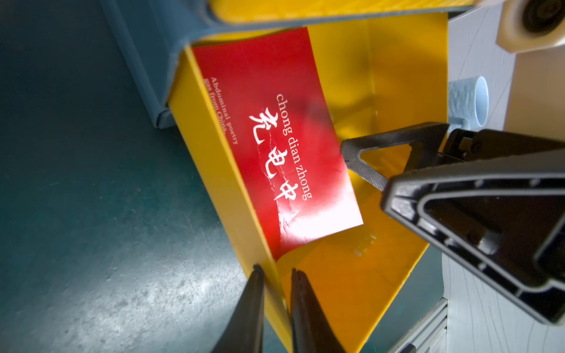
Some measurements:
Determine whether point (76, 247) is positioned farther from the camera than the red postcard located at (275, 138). yes
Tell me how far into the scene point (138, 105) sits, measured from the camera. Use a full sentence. The distance between the camera and point (138, 105) comes out to 6.0 inches.
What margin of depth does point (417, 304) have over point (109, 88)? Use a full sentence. Relative to the camera, point (417, 304) is deeper than point (109, 88) by 12.0 inches.
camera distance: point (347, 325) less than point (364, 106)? yes
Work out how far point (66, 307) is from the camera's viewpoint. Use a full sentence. From the viewpoint of this photo, point (66, 307) is 5.3 inches away.
